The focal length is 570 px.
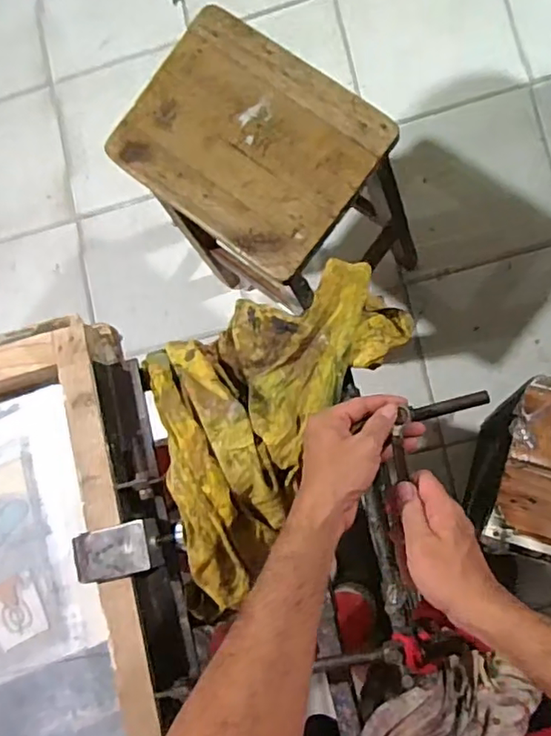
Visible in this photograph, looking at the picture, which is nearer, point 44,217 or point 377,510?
point 377,510

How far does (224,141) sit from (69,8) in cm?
112.9

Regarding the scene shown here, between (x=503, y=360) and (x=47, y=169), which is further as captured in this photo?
(x=47, y=169)

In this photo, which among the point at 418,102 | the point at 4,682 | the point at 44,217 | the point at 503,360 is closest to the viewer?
the point at 4,682

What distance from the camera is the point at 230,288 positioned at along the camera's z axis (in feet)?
4.92

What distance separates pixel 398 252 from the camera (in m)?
1.28

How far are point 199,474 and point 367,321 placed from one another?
23.5 centimetres

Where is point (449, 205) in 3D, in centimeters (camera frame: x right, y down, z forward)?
(42.9, -37.8, 141.2)

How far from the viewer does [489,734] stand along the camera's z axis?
0.50 m

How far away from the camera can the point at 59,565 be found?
66.7 centimetres

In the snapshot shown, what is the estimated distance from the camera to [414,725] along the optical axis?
51.4 centimetres

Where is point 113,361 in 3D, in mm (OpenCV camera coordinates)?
(-184, 0, 697)

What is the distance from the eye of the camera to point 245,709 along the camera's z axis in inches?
12.91

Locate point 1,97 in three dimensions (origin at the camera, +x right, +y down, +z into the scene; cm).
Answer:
(-75.0, -73.1, 181.1)

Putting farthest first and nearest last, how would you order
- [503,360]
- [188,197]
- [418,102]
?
[418,102]
[503,360]
[188,197]

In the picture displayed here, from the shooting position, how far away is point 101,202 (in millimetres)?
1673

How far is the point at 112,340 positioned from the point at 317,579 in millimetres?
420

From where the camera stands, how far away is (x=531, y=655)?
0.37 metres

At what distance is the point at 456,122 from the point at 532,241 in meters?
0.34

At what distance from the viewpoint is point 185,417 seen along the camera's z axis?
61.7 centimetres

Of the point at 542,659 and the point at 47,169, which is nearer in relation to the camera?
the point at 542,659

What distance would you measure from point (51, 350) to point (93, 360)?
1.98 inches

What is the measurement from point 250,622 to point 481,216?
1258 millimetres
